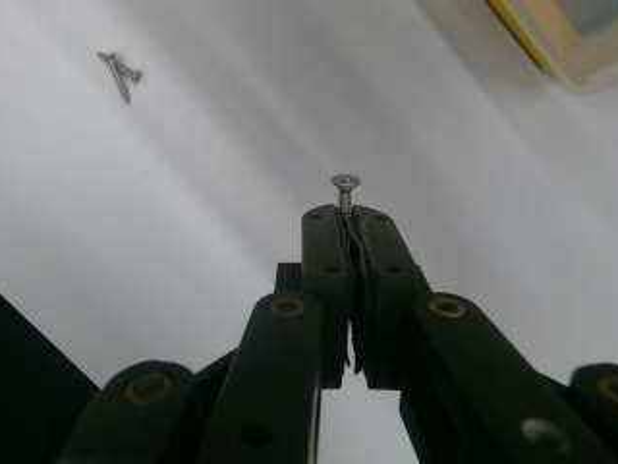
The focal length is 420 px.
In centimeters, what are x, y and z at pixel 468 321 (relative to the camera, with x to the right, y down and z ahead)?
(2.7, 1.5, 7.0)

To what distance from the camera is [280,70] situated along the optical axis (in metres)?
0.22

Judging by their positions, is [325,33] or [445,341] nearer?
[445,341]

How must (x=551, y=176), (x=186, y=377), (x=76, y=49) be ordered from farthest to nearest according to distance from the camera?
1. (x=551, y=176)
2. (x=76, y=49)
3. (x=186, y=377)

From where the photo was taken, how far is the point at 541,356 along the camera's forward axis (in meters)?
0.24

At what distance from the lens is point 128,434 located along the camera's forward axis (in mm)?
51

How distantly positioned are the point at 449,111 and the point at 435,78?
1.9cm

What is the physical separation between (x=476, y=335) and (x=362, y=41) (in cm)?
19.5

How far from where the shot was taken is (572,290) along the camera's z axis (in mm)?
241

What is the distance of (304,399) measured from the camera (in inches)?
2.11

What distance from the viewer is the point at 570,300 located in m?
0.24

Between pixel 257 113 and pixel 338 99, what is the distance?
0.144 feet

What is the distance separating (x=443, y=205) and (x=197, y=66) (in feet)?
0.50

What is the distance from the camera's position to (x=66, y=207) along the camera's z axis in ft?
0.72

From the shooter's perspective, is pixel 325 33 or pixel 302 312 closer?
pixel 302 312

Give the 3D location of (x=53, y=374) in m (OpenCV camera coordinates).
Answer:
(-0.172, 0.095, 0.280)

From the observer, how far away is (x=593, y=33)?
0.19 meters

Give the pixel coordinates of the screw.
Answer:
[344, 192]
